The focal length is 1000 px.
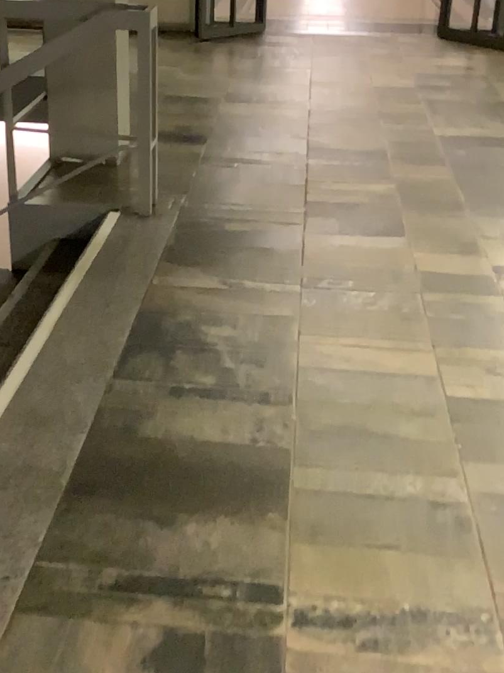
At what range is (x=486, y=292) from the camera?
3819 millimetres

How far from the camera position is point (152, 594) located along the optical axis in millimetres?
2202

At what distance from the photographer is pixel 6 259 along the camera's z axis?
4.55 metres

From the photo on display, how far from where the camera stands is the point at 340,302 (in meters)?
3.68

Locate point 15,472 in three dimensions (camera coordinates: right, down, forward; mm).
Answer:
(-618, 354, 2587)

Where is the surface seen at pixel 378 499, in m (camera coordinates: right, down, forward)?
(0.32, 0.42, 2.57)

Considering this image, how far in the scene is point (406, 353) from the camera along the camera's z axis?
3.31 meters

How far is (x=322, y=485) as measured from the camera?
103 inches

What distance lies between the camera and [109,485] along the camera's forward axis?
8.43ft

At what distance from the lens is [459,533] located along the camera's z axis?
246 centimetres

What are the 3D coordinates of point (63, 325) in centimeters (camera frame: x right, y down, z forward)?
(-66, -4, 343)

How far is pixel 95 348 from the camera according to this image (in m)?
3.27

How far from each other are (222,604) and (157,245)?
2.22 meters
